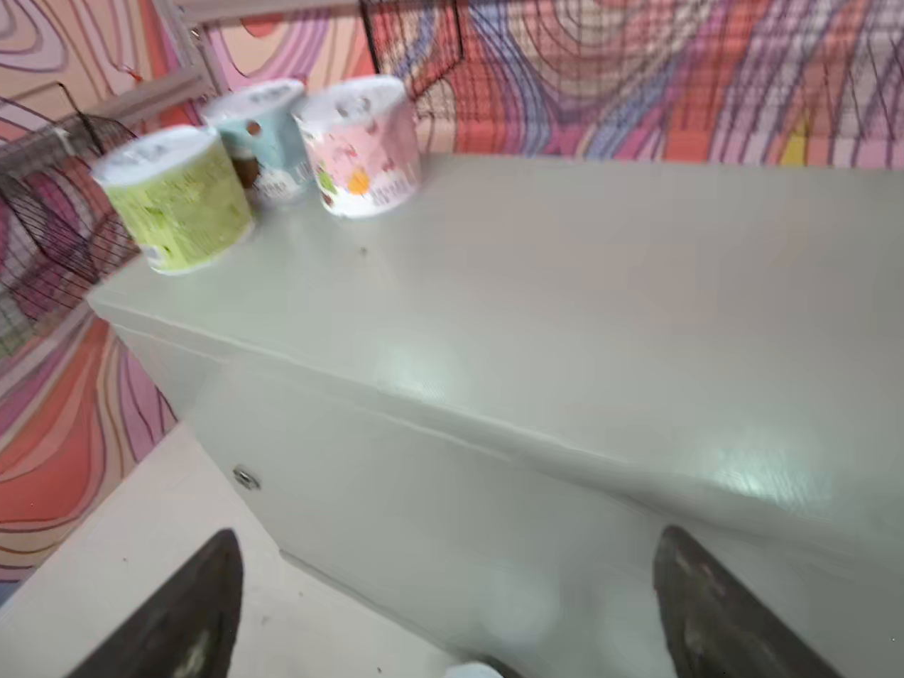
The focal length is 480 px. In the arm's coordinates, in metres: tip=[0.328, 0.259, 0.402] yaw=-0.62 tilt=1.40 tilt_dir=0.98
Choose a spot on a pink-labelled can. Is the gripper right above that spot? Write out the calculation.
Pink-labelled can: pixel (356, 122)
Where the gripper would land: (472, 657)
Error right in the image ~ -0.045 m
Error up in the image ~ 0.235 m
Image right, in the arm's axes = (cos(yaw), sin(yaw)) = (cos(-0.62), sin(-0.62)) = (0.814, -0.581)
Image up, in the arm's axes = (-sin(yaw), cos(yaw)) = (0.581, 0.814)
Move = error right * image right + error up * image up = -0.045 * (0.814, -0.581) + 0.235 * (0.581, 0.814) = (0.100, 0.217) m
New position = tip + move = (0.328, 0.259) + (0.100, 0.217) = (0.428, 0.476) m
Length of the move = sqrt(0.100**2 + 0.217**2) = 0.239 m
Lined up (within 0.02 m)? 0.239 >= 0.02, so no
